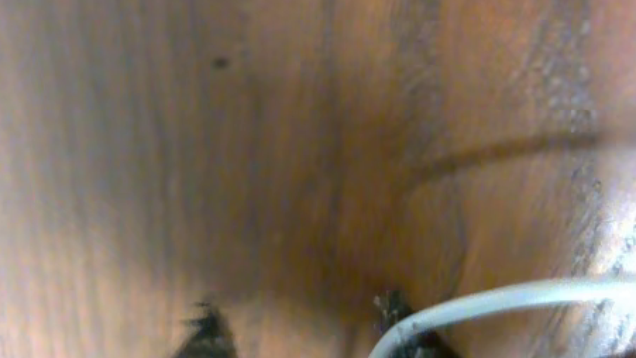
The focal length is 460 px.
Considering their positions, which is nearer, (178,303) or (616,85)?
(616,85)

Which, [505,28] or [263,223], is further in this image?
[263,223]

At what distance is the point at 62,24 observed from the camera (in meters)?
0.104

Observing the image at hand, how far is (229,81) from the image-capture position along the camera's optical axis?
94 mm

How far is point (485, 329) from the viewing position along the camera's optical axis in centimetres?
9.3

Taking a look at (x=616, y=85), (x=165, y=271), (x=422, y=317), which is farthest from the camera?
(x=165, y=271)

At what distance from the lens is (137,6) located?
9.6 centimetres

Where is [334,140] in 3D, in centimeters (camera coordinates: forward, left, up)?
(9.0, -0.3, 0.8)

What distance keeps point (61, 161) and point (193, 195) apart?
1.63 inches

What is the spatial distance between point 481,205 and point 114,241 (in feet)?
0.304

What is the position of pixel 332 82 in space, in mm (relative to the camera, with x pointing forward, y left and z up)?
(87, -3, 18)

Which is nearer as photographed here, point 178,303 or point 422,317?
point 422,317

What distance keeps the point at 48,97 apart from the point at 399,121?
0.290 feet

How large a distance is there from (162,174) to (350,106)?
4.9cm

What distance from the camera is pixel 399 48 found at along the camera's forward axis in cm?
8.1

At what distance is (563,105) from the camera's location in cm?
7.6

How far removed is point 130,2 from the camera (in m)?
0.096

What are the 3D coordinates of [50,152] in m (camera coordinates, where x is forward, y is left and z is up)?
(0.119, 0.072, 0.007)

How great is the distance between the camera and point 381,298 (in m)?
0.098

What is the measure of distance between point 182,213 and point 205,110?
1.07 inches

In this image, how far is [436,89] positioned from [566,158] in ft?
0.080

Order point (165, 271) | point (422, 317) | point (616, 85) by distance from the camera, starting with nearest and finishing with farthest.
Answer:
1. point (616, 85)
2. point (422, 317)
3. point (165, 271)

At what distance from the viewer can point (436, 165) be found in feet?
0.280
